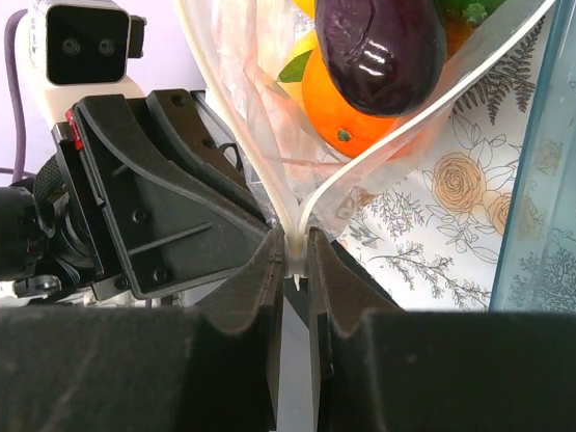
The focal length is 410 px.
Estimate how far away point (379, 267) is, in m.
0.338
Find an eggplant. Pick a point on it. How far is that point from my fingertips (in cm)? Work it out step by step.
Where the fingertips would meet: at (297, 240), depth ~ 14.9 cm
Eggplant: at (378, 21), depth ~ 13.1 cm
Forward = object depth - fingertip depth = 13.1 - 14.9 = -1.8 cm
Right of the fingertips ~ 2.6 cm
Down from the fingertips ~ -7.3 cm
Distance = sqrt(forward**2 + right**2 + down**2) = sqrt((-1.8)**2 + 2.6**2 + (-7.3)**2) = 8.0 cm
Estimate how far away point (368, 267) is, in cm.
34.8
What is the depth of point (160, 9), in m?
0.583
